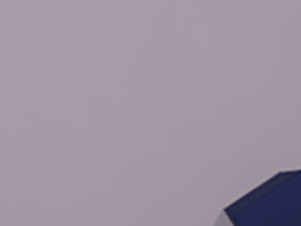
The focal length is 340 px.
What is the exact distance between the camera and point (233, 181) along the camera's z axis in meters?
0.183

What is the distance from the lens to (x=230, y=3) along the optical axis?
0.674 feet

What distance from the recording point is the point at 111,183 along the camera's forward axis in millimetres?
191

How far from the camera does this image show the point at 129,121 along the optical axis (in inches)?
7.74

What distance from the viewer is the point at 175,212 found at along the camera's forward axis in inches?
7.22

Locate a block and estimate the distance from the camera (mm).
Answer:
(285, 224), 139 mm

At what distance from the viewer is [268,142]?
18.6cm
